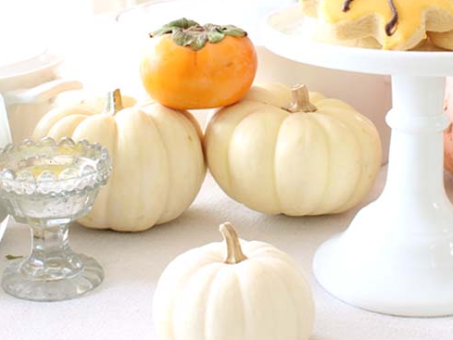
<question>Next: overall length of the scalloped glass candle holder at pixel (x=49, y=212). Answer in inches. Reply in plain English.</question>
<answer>3.8 in end to end.</answer>
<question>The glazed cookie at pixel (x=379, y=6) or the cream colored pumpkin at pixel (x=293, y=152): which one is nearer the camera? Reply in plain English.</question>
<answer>The glazed cookie, I think.</answer>
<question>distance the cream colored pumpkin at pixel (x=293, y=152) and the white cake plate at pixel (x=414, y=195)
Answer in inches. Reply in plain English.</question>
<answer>~3.9 in</answer>
